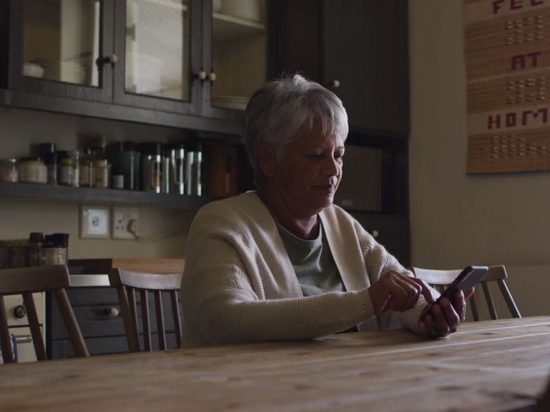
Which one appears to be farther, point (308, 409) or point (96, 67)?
point (96, 67)

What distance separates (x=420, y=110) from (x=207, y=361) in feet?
9.68

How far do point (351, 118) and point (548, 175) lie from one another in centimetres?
87

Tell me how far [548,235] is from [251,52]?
4.82ft

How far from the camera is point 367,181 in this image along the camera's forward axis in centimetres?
374

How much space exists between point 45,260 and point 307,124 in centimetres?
139

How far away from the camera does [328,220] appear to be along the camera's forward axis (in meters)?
1.93

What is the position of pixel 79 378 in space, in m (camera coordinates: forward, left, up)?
(0.97, 0.22, -0.20)

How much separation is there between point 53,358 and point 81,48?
108 cm

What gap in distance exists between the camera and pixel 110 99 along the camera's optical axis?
299 cm

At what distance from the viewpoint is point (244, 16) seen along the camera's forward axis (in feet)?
11.6

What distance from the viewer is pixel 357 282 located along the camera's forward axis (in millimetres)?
1839

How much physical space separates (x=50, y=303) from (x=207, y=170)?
102 centimetres

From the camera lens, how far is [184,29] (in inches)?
128

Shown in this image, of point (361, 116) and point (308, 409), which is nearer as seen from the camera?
point (308, 409)

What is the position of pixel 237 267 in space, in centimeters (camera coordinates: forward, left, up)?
(157, 7, -12)

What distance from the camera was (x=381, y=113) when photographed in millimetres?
3764

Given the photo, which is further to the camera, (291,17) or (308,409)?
(291,17)

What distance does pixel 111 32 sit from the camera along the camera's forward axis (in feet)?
9.89

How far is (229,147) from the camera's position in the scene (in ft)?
11.6

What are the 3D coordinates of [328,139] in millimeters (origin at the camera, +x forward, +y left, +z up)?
(1829, -117, 146)

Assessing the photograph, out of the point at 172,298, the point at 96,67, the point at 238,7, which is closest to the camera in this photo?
the point at 172,298

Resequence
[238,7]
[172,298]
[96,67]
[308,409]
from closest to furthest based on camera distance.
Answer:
[308,409]
[172,298]
[96,67]
[238,7]
